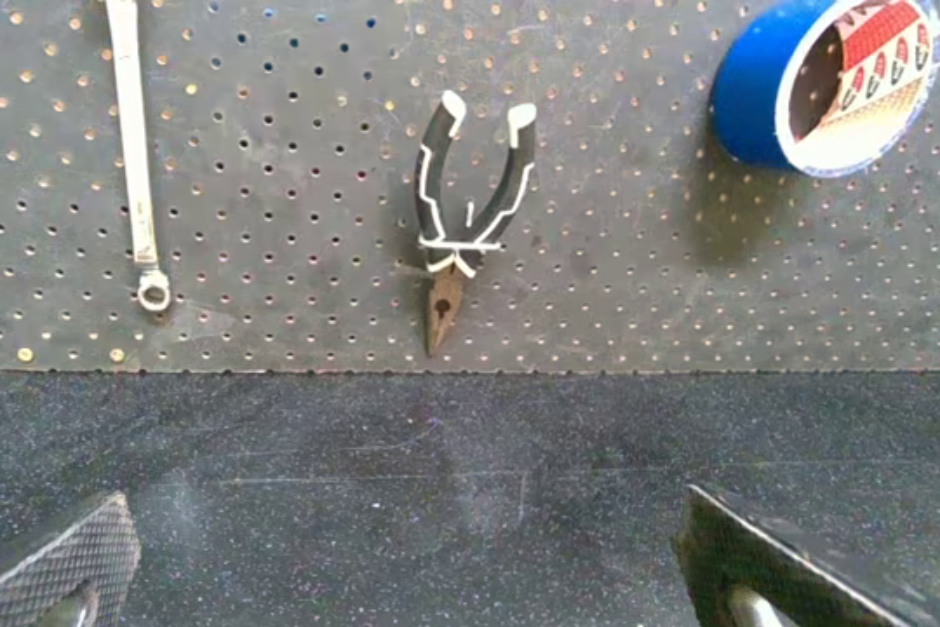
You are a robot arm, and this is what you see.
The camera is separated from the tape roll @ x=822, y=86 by 331 millimetres.
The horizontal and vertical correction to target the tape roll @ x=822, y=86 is 236 millimetres right and 47 millimetres up.
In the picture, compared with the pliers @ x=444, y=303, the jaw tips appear lower.
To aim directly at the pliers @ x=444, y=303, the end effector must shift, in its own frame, down.
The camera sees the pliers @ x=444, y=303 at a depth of 358 millimetres.
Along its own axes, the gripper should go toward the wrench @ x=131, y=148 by 151 millimetres left and 21 millimetres up.
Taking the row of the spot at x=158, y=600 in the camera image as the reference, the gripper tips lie above it.
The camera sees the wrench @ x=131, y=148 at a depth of 294 millimetres.
